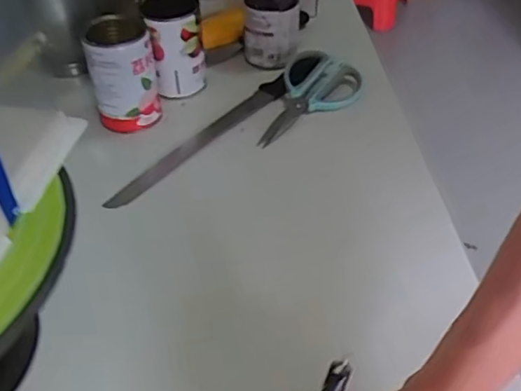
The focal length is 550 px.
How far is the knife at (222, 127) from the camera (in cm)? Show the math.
Edge pixels: (104, 207), (316, 59)
Actual span parallel to the image plane ≈ 29.8 cm
Span in pixels = sqrt((316 - 104)^2 + (207 - 59)^2) = 259 px
Distance = focal length * actual span / span in pixels = 550 * 29.8 / 259 = 63.3 cm
